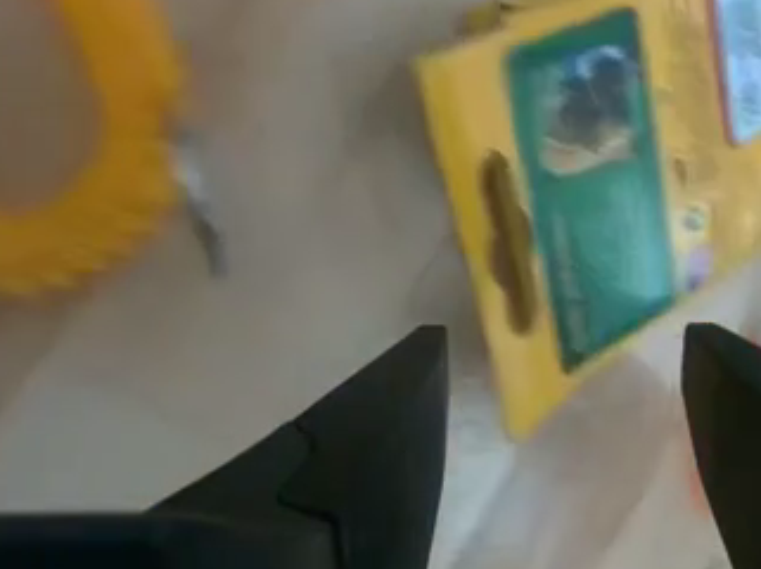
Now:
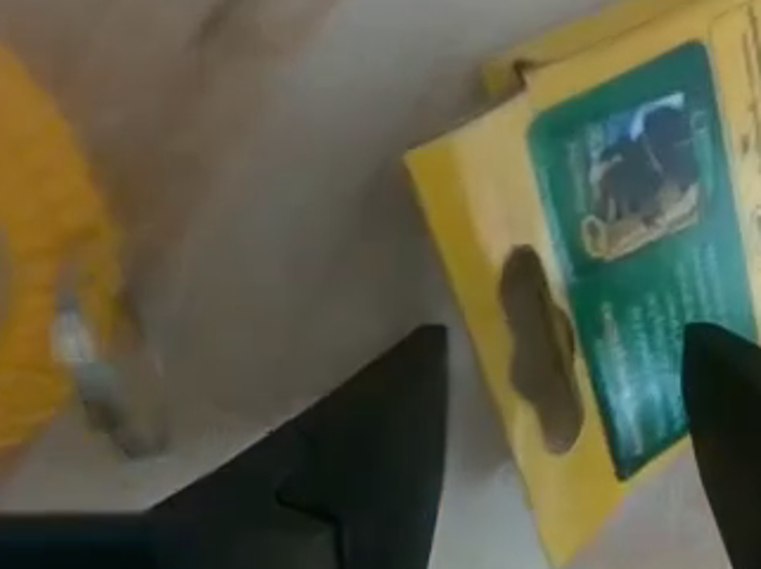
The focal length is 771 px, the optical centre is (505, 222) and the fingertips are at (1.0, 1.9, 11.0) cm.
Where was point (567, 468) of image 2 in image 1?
[525, 351]
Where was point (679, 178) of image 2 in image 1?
[615, 117]
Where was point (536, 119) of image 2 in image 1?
[510, 51]
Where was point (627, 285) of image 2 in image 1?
[573, 199]
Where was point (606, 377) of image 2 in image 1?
[558, 278]
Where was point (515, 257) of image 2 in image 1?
[491, 159]
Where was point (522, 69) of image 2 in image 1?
[502, 10]
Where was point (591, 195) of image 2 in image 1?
[548, 119]
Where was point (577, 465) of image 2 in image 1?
[532, 351]
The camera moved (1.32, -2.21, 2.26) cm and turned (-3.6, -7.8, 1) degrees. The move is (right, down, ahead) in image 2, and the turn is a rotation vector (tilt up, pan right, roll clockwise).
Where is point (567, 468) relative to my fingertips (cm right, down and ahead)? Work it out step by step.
In image 1: (525, 351)
Lens distortion: small
With the camera's turn undone = (525, 351) rotated by (3.6, 7.8, -1) degrees = (632, 302)
Parallax in y = 302 - 468 = -166 px
Pixels from centre = 302 - 222 = 80 px
Depth = (focal length · move down - pixels from centre · move ahead) / parallax = (771 · (-2.21) - 80 · 2.26) / (-166) = (-1703.91 - 180.8) / (-166) = -1884.71 / (-166) = 11.4 cm
Right of the camera = (x - centre x) · depth / focal length = (567 - 505) · 11.4 / 771 = 0.9 cm
Down from the camera = (y - centre y) · depth / focal length = (468 - 222) · 11.4 / 771 = 3.6 cm
Offset = (right, down, depth) - fingertips = (0.9, 3.6, 11.4) - (1.0, 1.9, 11.0) = (-0.1, 1.7, 0.4) cm
Between the fingers? maybe
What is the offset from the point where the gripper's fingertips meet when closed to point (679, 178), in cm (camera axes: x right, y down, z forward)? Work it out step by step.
In image 1: (615, 117)
Lens distortion: small
With the camera's turn undone = (615, 117) rotated by (3.6, 7.8, -1) degrees = (724, 60)
Parallax in y = 60 - 178 = -118 px
Pixels from centre = 60 - 222 = -162 px
Depth = (focal length · move down - pixels from centre · move ahead) / parallax = (771 · (-2.21) - (-162) · 2.26) / (-118) = (-1703.91 - (-366.12)) / (-118) = -1337.79 / (-118) = 11.3 cm
Right of the camera = (x - centre x) · depth / focal length = (679 - 505) · 11.3 / 771 = 2.6 cm
Down from the camera = (y - centre y) · depth / focal length = (178 - 222) · 11.3 / 771 = -0.6 cm
Offset = (right, down, depth) - fingertips = (2.6, -0.6, 11.3) - (1.0, 1.9, 11.0) = (1.6, -2.5, 0.3) cm
Between the fingers? no
